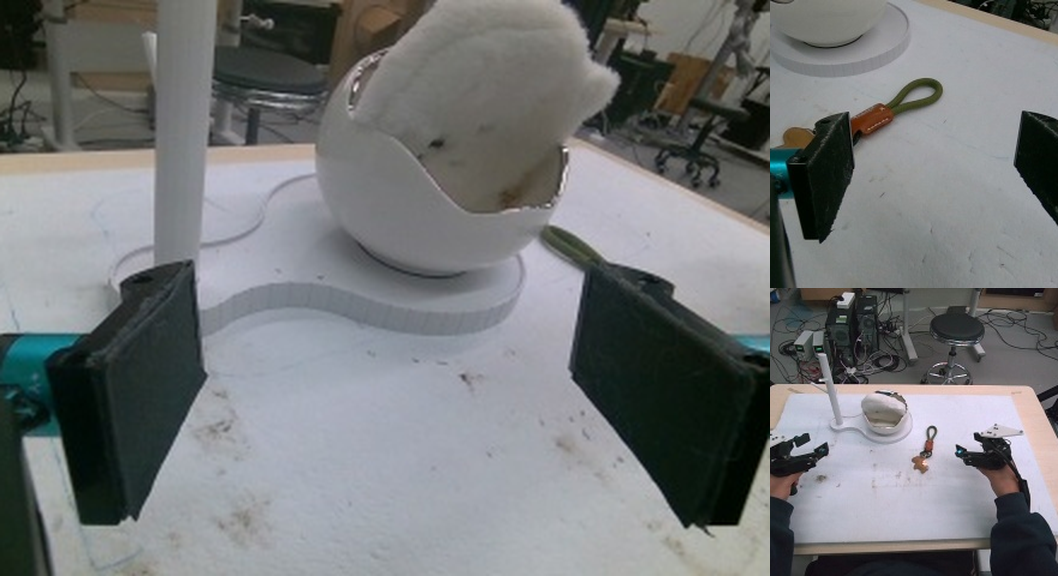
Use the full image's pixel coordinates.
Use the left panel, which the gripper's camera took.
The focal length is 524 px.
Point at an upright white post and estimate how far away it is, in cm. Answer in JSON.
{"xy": [183, 133], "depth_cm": 20.3}
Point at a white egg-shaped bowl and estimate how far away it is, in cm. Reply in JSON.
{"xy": [390, 200], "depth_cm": 25.2}
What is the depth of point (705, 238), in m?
0.497
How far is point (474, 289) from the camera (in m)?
0.299
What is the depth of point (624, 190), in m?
0.565
